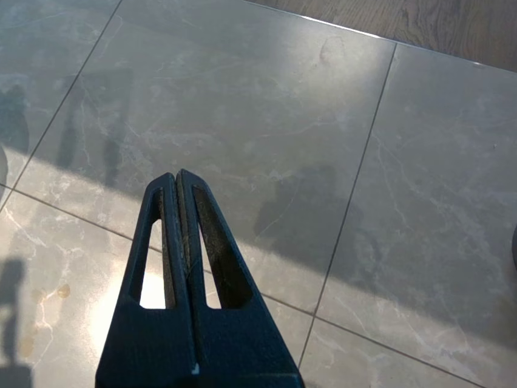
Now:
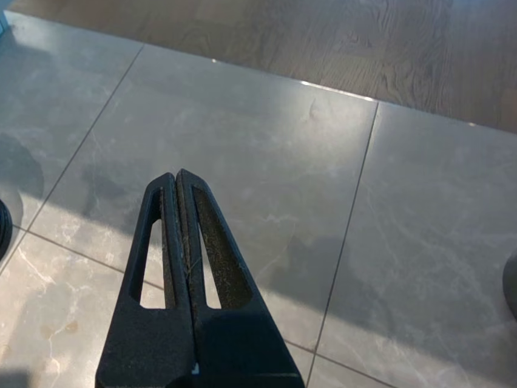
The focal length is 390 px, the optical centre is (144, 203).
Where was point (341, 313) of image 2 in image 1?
[343, 275]
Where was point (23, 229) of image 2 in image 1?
[8, 188]
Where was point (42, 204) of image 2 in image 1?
[28, 159]
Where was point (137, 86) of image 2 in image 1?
[129, 24]
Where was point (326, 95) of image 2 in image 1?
[339, 34]
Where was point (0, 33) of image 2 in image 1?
out of view
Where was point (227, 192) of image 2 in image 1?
[227, 146]
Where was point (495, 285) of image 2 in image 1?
[504, 246]
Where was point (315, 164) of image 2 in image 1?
[324, 115]
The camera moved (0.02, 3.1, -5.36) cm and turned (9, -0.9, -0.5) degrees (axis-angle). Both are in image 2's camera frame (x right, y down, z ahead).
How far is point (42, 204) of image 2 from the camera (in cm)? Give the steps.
Match in image 1: (28, 159)
Lens distortion: small
Without the rotation = (28, 159) rotated by (-9, 0.9, 0.5) degrees = (35, 220)
Shift in y = 220 - 204 = 16 px
Pixels from centre = 220 - 203 = 17 px
Depth = (focal length · move down - pixels from centre · move ahead) / shift = (390 · 3.1 - 17 · (-5.36)) / 16 = (1209 - (-91.12)) / 16 = 1300.12 / 16 = 81.3 cm
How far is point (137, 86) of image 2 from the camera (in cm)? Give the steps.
Match in image 1: (129, 24)
Lens distortion: small
Without the rotation = (129, 24) rotated by (-9, 0.9, 0.5) degrees = (137, 94)
Shift in y = 94 - 86 = 8 px, too small to triangulate
Depth by eye ≈ 92.9 cm
